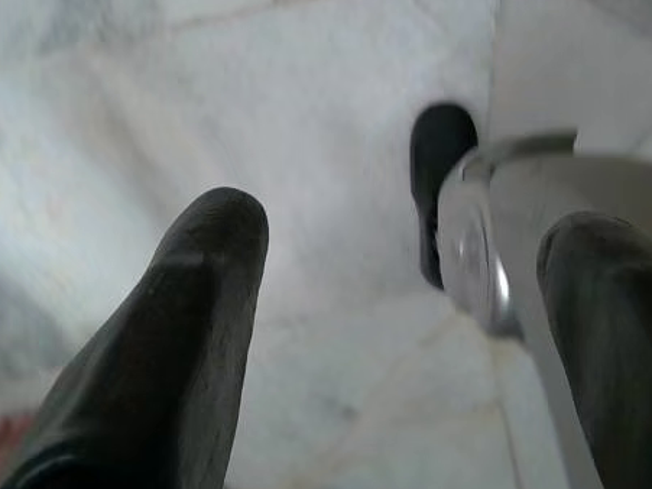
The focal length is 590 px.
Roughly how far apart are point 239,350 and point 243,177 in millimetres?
554

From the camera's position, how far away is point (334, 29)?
0.584 metres

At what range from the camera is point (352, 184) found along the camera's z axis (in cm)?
62.1

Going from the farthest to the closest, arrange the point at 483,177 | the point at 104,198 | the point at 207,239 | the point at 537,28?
1. the point at 104,198
2. the point at 537,28
3. the point at 483,177
4. the point at 207,239

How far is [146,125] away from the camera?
62.0 cm

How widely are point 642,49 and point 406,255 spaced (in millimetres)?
327

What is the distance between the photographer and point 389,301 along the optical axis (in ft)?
2.119

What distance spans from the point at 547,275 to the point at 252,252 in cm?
5.1

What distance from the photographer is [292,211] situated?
0.632m

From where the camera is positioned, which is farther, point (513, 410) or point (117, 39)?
point (513, 410)

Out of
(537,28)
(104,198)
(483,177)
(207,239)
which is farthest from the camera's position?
(104,198)

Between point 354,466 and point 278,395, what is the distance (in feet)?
0.404

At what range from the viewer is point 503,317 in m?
0.234

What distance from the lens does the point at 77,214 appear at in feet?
2.133

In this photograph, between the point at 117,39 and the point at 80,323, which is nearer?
the point at 117,39

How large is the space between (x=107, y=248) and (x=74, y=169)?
3.59 inches

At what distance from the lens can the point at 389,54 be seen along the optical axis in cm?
58.6

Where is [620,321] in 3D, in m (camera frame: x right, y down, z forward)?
(0.037, 0.010, 0.073)

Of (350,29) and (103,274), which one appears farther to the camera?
(103,274)

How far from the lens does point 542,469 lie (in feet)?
2.238

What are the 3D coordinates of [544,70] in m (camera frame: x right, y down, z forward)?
(0.226, -0.181, 0.579)

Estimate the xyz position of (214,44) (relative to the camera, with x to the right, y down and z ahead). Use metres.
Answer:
(-0.114, -0.206, 0.594)

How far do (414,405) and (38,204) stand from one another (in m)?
0.470
